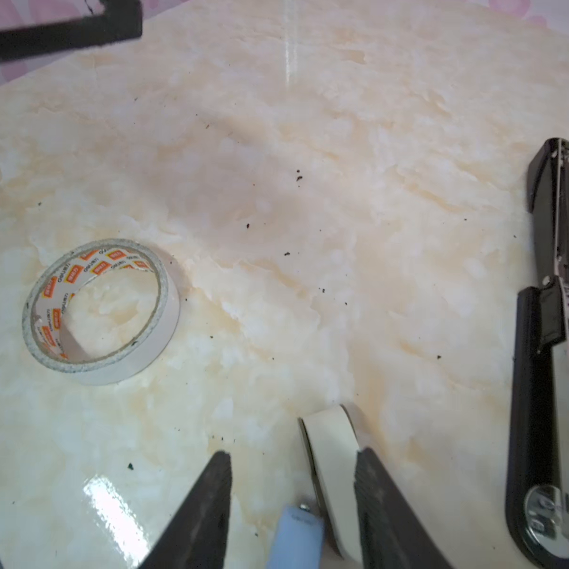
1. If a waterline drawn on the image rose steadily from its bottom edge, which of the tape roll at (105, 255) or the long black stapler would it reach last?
the tape roll
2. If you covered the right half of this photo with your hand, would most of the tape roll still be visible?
yes
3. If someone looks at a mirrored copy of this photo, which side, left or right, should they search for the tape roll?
right
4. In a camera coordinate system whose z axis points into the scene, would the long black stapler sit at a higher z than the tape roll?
no
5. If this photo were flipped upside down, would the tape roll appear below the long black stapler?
yes
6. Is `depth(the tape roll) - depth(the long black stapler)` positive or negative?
positive
